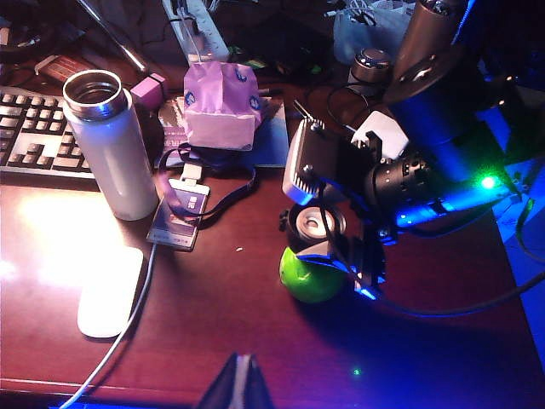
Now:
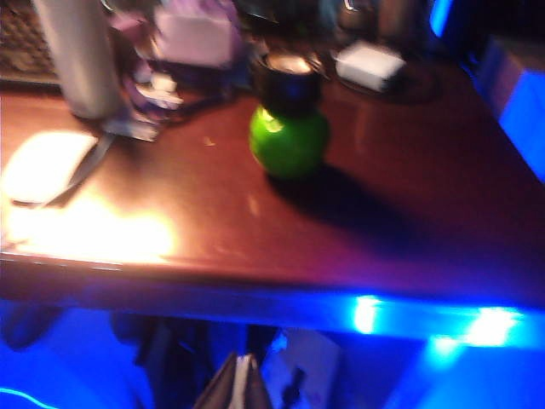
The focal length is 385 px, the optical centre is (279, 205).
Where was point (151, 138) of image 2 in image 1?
[188, 245]
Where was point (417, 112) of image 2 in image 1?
hidden
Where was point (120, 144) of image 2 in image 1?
[163, 256]
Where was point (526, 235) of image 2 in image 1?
[496, 354]
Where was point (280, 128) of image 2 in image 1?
[306, 275]
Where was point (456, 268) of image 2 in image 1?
[439, 393]
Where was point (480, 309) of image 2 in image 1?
out of view
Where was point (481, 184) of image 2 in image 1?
[468, 294]
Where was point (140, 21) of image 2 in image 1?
[159, 82]
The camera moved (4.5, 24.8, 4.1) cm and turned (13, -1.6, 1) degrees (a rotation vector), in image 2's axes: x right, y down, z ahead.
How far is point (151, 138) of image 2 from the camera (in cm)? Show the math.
Match in image 1: (188, 245)
Lens distortion: small
Without the rotation = (188, 245) rotated by (-13, 1.6, -1) degrees = (196, 338)
Parallax in y = 338 - 138 = 200 px
Pixels from centre = 338 - 205 = 133 px
Depth = (focal length * move down - pixels from centre * move ahead) / parallax = (385 * 24.8 - 133 * 4.1) / 200 = (9548 - 545.3) / 200 = 9002.7 / 200 = 45.0 cm
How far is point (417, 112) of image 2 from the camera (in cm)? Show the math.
Match in image 1: hidden, so can't triangulate
Depth by eye: about 53.5 cm
